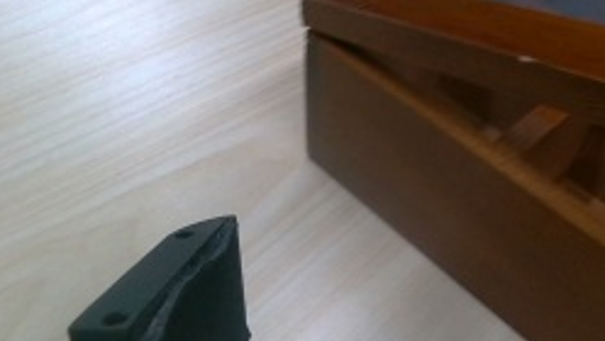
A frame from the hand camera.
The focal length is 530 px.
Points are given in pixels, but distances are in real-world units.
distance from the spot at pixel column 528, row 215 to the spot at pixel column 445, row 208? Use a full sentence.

The actual distance between the spot at pixel column 528, row 215 and the spot at pixel column 445, row 208 is close to 2.7 centimeters.

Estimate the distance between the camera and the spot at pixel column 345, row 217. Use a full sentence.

The spot at pixel column 345, row 217 appears at a camera distance of 17.4 centimeters.

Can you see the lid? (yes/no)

Yes.

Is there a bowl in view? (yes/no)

No.

